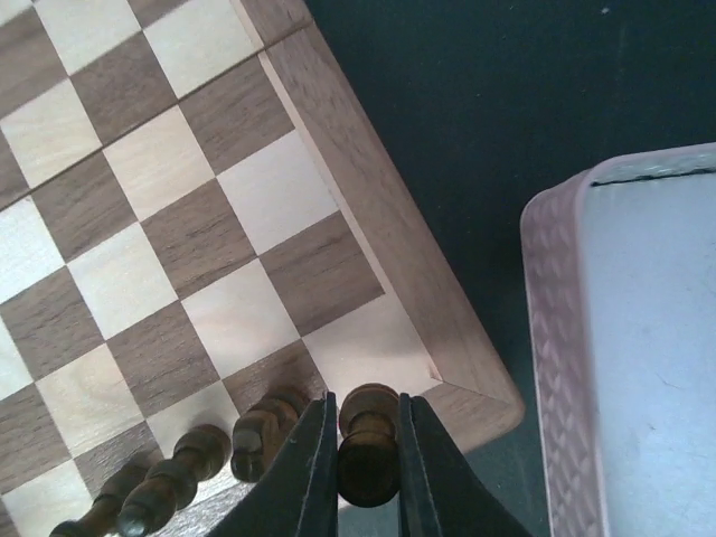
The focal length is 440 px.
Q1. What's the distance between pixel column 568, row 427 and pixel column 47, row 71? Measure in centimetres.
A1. About 20.4 cm

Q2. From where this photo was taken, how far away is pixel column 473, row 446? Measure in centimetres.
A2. About 13.6 cm

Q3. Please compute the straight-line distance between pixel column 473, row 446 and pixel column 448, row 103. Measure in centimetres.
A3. About 11.9 cm

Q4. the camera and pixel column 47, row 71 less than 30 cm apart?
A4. Yes

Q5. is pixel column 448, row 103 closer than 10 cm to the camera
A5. No

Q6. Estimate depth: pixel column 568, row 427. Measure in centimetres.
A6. About 12.4 cm

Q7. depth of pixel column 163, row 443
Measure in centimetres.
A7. About 14.6 cm

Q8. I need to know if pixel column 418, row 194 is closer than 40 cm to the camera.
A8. Yes

